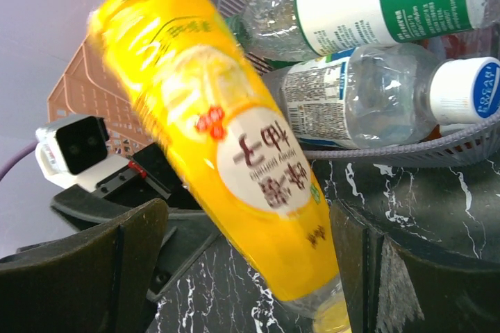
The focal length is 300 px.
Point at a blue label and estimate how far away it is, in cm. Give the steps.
Location: (489, 90)
Opposite edges: (489, 63), (489, 116)
Apparent size = 116 - 63 = 53 px
Actual size: about 2.4 cm
Depth = focal length * actual size / apparent size = 300 * 2.4 / 53 = 13.6 cm
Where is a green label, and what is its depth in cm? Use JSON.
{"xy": [418, 20], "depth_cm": 15.6}
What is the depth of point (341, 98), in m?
0.178
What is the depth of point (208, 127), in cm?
14.2
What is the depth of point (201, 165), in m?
0.146
